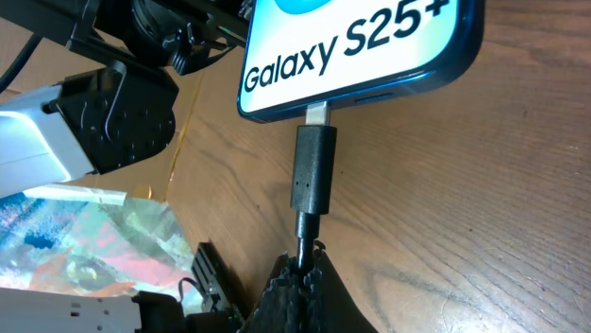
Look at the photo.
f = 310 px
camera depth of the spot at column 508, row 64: 24 centimetres
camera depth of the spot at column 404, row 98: 31 centimetres
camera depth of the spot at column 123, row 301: 33 centimetres
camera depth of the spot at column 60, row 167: 20 centimetres
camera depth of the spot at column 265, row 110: 9 centimetres
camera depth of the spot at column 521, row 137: 22 centimetres
